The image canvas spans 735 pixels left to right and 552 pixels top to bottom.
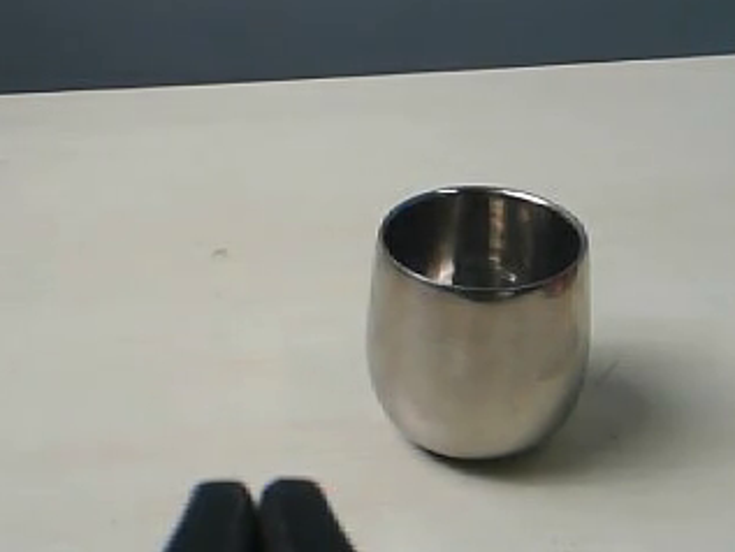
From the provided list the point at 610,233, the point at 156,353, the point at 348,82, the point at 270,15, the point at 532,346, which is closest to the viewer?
the point at 532,346

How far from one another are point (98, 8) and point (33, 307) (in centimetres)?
51.0

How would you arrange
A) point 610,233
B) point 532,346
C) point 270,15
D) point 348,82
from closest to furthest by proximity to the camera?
point 532,346 → point 610,233 → point 348,82 → point 270,15

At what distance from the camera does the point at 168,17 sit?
0.961 metres

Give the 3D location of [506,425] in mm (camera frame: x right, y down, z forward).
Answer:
(47, 51, 397)

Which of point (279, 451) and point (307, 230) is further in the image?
point (307, 230)

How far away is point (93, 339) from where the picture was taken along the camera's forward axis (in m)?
0.487

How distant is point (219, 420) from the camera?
1.444ft

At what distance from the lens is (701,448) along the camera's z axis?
431 millimetres

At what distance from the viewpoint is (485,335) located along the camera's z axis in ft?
1.241

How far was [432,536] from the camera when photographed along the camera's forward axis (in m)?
0.389

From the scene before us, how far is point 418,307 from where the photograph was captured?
15.01 inches

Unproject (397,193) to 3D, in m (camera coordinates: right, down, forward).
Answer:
(0.015, -0.043, 0.600)

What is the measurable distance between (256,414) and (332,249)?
5.18 inches

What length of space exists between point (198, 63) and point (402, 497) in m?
0.662

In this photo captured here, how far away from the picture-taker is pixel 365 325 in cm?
45.6

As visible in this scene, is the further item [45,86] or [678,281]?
[45,86]

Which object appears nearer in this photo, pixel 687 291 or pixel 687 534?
pixel 687 534

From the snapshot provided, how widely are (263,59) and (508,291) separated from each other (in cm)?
65.7

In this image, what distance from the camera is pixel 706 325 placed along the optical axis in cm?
49.7

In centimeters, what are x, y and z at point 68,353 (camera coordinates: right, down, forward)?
(-12.7, 3.3, 47.7)

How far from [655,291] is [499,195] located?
0.367ft

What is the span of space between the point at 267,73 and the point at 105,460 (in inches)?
24.97
